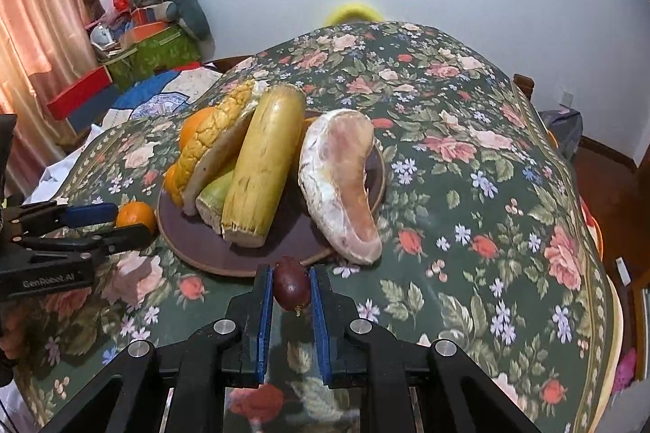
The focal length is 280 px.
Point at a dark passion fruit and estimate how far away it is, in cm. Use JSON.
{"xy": [292, 283], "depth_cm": 10.9}
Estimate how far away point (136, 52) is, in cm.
118.8
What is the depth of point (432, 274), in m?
0.153
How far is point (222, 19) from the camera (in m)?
1.350
